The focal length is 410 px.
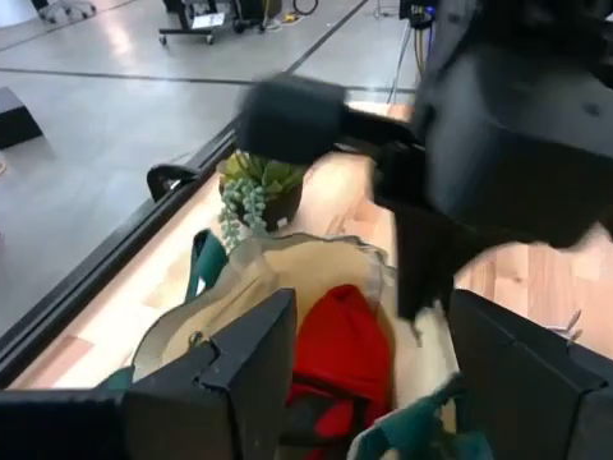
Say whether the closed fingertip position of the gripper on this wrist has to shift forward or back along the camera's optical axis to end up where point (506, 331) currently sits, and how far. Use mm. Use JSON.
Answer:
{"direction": "back", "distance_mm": 33}

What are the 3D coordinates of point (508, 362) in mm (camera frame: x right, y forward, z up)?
(37, 73, -24)

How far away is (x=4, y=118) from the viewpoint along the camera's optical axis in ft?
8.844

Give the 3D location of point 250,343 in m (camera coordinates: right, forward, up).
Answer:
(-0.010, 0.074, -0.020)

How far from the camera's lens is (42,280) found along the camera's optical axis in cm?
179.6

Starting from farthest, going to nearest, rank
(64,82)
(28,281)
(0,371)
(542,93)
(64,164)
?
(64,82) → (64,164) → (28,281) → (0,371) → (542,93)

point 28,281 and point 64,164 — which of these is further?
point 64,164

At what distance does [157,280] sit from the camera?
479 mm

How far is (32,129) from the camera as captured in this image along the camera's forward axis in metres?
2.797

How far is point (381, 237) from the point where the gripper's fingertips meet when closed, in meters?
0.385

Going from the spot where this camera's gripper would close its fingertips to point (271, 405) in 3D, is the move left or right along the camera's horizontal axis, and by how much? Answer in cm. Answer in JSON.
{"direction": "left", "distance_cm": 2.5}

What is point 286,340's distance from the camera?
9.2cm

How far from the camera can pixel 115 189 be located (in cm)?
224.1

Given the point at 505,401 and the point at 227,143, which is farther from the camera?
the point at 227,143

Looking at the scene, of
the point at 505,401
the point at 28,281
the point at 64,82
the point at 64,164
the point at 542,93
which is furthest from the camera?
the point at 64,82

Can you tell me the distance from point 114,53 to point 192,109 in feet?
5.277

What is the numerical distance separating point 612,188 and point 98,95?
368.9 cm

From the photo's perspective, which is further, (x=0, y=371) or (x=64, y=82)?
(x=64, y=82)

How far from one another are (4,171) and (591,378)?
3.084 metres

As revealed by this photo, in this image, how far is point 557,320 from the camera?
36.8cm

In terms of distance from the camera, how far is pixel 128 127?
278.7 cm

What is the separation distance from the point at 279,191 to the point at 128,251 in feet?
0.650

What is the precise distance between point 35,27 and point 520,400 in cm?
586.5

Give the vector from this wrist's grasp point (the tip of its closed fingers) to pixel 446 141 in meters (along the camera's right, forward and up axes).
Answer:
(0.020, 0.001, 0.044)

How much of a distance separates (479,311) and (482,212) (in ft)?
0.096

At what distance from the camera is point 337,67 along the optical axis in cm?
315.7

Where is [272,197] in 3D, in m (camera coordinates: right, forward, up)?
(-0.037, 0.473, 0.037)
